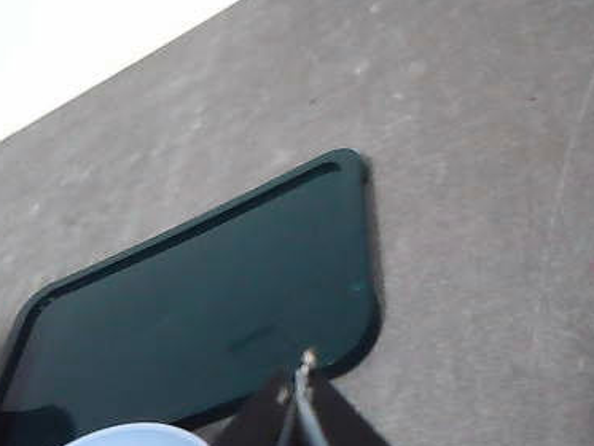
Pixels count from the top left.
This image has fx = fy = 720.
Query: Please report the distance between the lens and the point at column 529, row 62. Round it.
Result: 40 centimeters
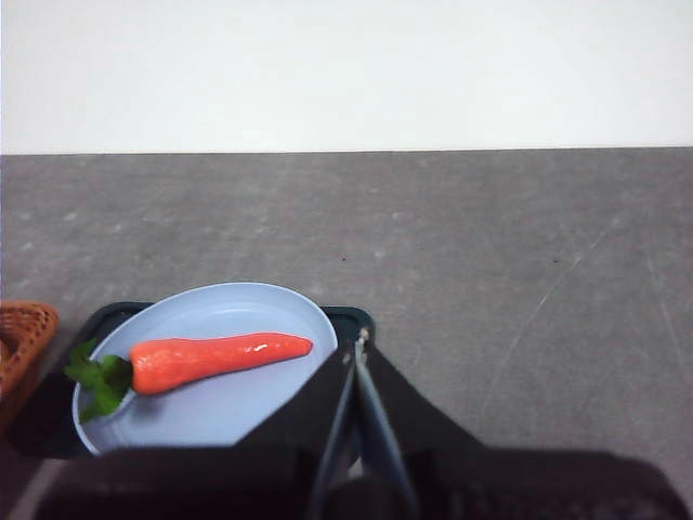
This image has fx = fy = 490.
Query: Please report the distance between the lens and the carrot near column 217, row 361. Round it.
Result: 38 centimeters
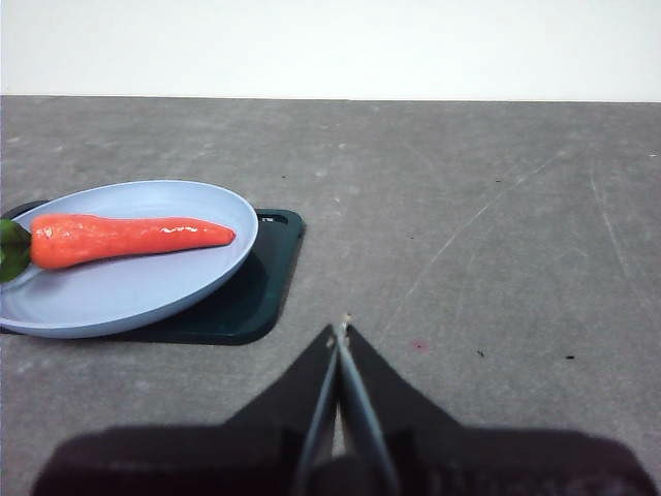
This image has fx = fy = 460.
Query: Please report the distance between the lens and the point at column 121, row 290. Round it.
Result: 32 centimeters
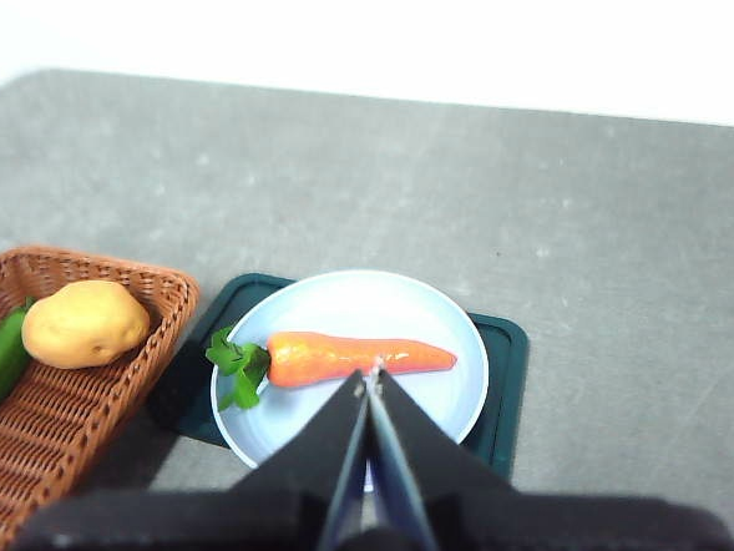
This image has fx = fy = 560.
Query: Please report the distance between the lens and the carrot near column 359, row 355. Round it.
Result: 40 centimeters
